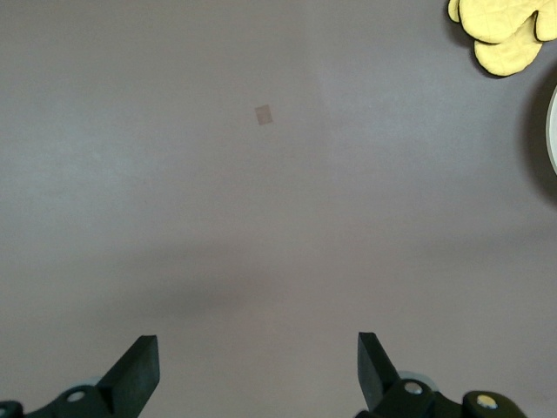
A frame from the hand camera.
(1) From where this photo was taken, how far away is the spot at pixel (283, 378)? Reply in plain English.
Solution: About 617 millimeters.
(2) How far into the scene is the spot at pixel (467, 255), counting from the camera? Reply in plain English.
Solution: The depth is 577 millimeters.
(3) In terms of distance to the camera, which is greater: the spot at pixel (394, 144) or the spot at pixel (143, 361)? Reply in plain English.
Solution: It's the spot at pixel (394, 144).
(4) I'm wondering how far the spot at pixel (423, 377) is from the spot at pixel (143, 361). Reply in plain English.
Solution: Somewhere around 618 millimeters.
(5) Quick one: depth of the spot at pixel (531, 121)? Reply in plain English.
Solution: The depth is 545 millimeters.
(6) Measure the spot at pixel (467, 255) to the spot at pixel (283, 378), straight line. Reply in plain English.
Solution: My estimate is 394 millimeters.
(7) Distance from camera to the spot at pixel (82, 202): does it exceed 300 millimeters?
Solution: yep
